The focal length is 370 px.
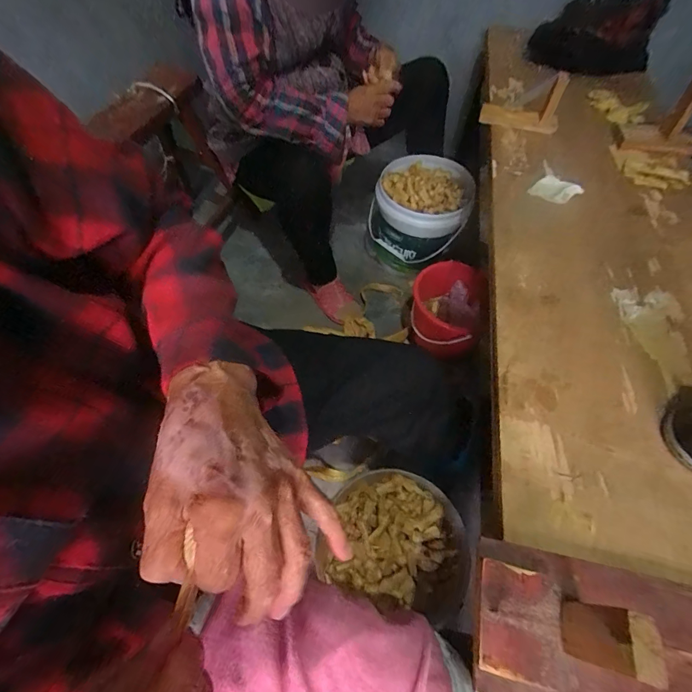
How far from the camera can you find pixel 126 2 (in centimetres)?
92.0

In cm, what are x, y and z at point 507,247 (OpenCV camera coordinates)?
(26.1, -16.0, 59.9)

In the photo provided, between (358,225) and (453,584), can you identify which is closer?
(453,584)

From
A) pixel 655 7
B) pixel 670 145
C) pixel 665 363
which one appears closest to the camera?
pixel 665 363

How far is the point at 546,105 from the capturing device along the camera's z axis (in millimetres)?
790

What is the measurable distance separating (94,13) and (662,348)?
4.553ft

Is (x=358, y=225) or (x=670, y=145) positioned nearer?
(x=670, y=145)

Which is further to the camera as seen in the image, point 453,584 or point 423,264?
point 423,264

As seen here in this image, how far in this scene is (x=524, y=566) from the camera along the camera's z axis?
1.123 ft

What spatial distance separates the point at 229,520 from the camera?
0.567ft

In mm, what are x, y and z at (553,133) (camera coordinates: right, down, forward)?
(438, -448, 781)

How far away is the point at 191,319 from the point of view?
0.25m

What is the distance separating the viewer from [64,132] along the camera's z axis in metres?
0.23

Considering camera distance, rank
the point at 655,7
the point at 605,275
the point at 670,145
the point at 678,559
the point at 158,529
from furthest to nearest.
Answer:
the point at 655,7
the point at 670,145
the point at 605,275
the point at 678,559
the point at 158,529

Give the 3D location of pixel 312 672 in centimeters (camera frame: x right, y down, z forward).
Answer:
(-2.6, 25.6, 29.1)

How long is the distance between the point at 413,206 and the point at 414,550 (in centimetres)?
86.7

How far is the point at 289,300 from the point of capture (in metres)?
1.19

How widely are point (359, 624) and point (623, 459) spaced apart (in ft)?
1.12

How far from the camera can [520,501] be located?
39.7 centimetres

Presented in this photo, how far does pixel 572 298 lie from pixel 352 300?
2.166ft

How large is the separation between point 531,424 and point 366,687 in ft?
1.01

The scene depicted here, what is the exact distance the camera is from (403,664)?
0.31 m

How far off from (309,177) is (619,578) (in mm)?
894
